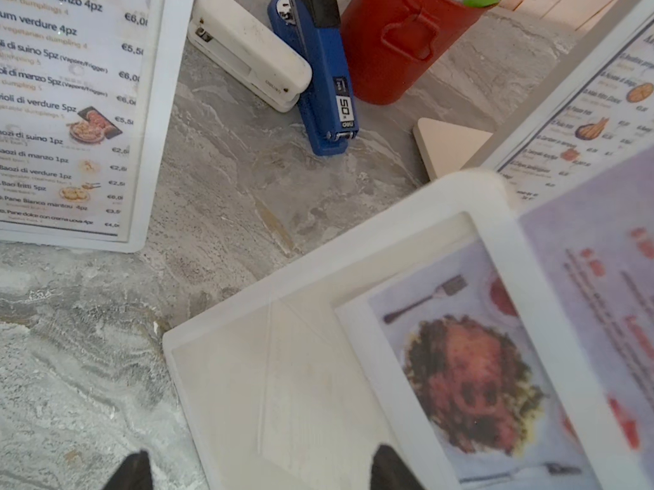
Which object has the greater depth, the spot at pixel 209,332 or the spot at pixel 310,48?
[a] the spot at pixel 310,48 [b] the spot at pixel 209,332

[a]

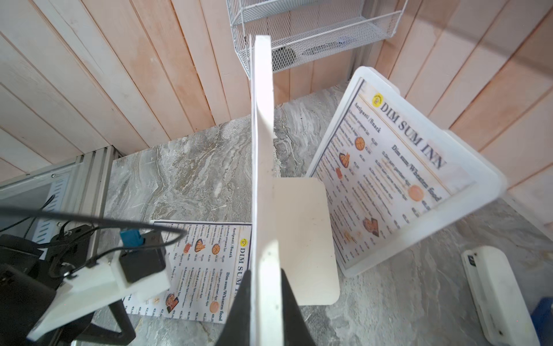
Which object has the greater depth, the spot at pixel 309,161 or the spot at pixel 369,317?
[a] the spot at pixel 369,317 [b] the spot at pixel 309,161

[b]

